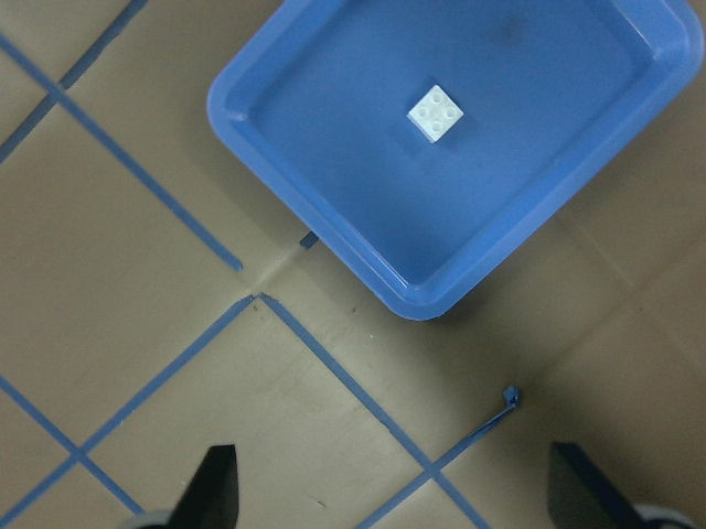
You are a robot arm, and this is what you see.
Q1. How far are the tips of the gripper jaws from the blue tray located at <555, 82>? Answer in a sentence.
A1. It's 38.0cm.

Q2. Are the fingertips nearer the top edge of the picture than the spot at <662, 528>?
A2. Yes.

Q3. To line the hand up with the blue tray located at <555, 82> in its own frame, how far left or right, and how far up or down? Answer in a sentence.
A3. It's 15.4cm right and 18.2cm up in the gripper's frame.

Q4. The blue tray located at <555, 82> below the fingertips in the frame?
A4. No.

